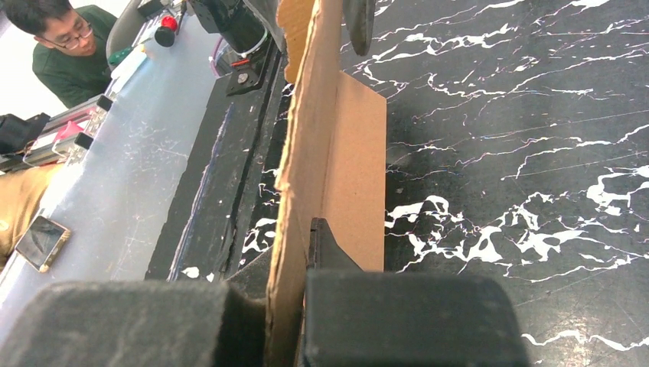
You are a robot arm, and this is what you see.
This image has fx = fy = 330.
Q1. What's the distance from my viewpoint to the point at (591, 289)? Measure in centimetres.
A1. Looking through the camera, the point at (591, 289) is about 20.3 cm away.

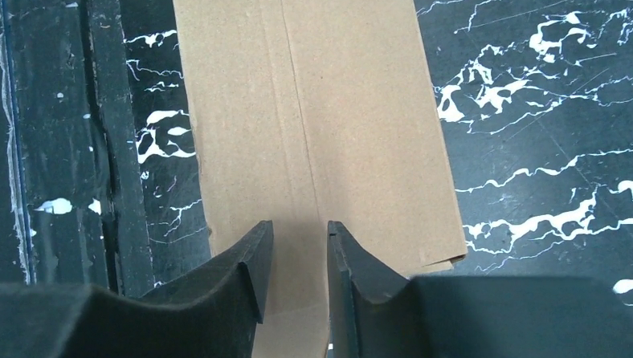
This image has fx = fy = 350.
Q2. What's the distance from my viewpoint to the point at (509, 45)? Measure in centimetres.
A2. Looking through the camera, the point at (509, 45) is about 25.8 cm away.

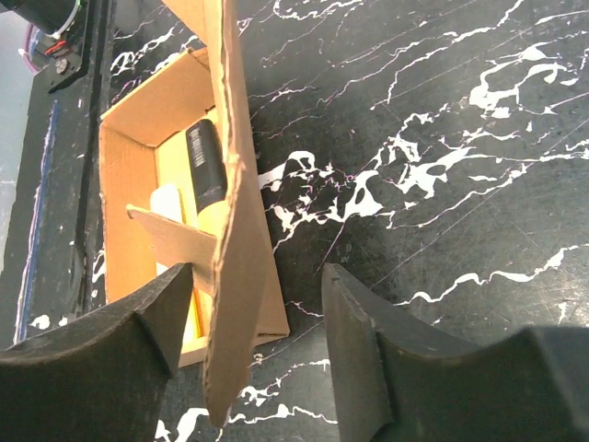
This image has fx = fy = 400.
Q3. What's the distance from my viewpoint to the point at (275, 303)? Measure in centimetres.
A3. Looking through the camera, the point at (275, 303) is about 22.8 cm away.

